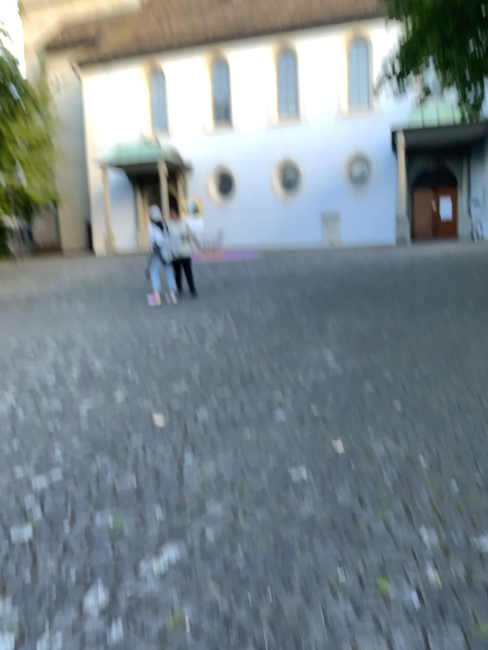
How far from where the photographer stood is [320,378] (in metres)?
4.66

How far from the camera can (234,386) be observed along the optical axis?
460cm

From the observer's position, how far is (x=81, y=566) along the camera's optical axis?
2.22 metres

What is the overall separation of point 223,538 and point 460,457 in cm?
139

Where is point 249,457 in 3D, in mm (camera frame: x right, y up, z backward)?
(36, -811, -3176)

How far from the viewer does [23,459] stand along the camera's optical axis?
3.40 metres

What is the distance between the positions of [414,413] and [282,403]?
958 mm

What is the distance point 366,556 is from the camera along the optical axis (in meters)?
2.13

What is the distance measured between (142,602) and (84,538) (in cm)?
57

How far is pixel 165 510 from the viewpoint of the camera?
2.62 meters

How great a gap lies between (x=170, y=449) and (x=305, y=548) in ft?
4.43

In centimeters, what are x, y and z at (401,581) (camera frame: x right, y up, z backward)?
(57, -95, -197)

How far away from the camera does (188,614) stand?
6.20 feet

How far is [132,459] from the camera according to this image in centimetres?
325

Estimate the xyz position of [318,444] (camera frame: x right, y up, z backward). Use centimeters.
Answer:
(45, -76, -329)

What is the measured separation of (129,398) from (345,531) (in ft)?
8.32

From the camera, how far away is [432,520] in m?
2.34
